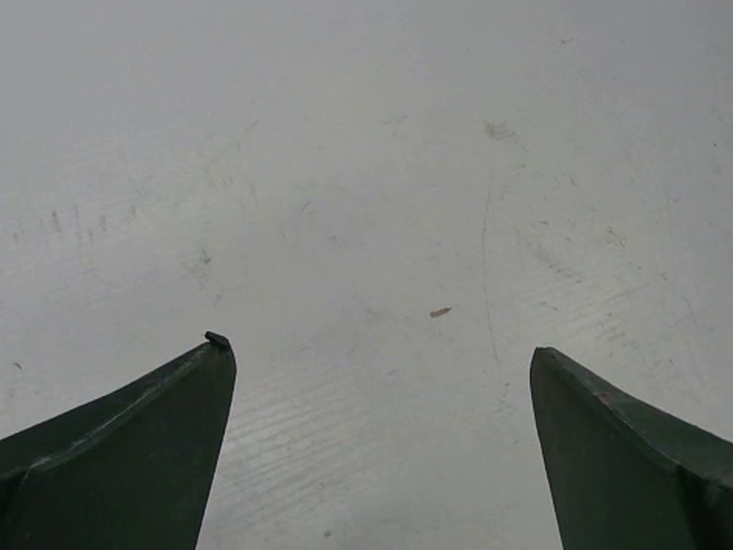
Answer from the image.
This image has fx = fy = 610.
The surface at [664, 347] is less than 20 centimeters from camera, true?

no

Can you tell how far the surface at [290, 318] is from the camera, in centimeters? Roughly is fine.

Roughly 31 centimeters.

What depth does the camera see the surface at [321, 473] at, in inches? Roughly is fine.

The depth is 11 inches.

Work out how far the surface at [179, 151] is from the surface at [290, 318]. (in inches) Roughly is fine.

My estimate is 4 inches.

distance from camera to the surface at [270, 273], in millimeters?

I'd say 314 millimeters.

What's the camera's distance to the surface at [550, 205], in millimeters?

362 millimeters or so.

